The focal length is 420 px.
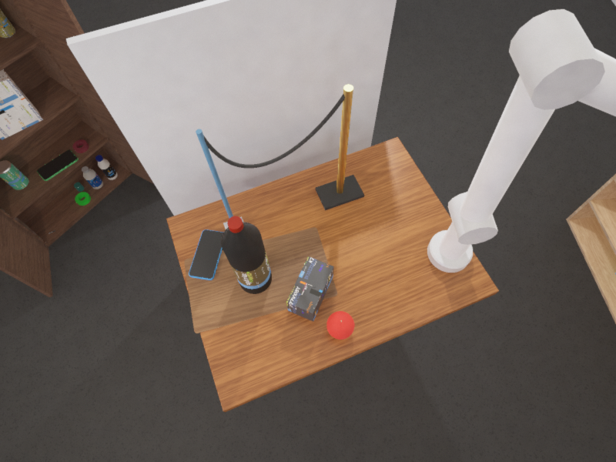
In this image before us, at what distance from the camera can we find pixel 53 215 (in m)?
1.982

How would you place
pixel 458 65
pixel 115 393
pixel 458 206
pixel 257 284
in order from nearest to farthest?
pixel 458 206 < pixel 257 284 < pixel 115 393 < pixel 458 65

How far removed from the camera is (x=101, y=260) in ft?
6.174

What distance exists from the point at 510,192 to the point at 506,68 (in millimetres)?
841

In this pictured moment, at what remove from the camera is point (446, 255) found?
3.548 feet

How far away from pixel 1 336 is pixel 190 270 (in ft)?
3.880

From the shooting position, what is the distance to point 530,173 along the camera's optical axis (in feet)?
6.713

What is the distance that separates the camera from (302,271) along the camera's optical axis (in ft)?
3.408

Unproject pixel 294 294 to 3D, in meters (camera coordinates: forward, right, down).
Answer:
(1.012, -0.033, 0.153)

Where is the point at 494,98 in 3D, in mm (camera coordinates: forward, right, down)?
(2272, 1013, -716)

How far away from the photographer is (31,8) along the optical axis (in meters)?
1.270

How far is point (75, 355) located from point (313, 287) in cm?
122.3

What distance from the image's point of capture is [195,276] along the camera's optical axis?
1.110m

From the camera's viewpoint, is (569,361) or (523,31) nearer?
(523,31)

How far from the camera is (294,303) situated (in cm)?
100.1

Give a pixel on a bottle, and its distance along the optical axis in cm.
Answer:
(246,256), 88.5 cm

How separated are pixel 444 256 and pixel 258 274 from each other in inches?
19.09

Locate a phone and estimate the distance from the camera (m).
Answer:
(206, 256), 1.136 m

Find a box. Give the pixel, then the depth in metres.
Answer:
(310, 289), 1.017 metres

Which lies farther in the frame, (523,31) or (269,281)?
(269,281)
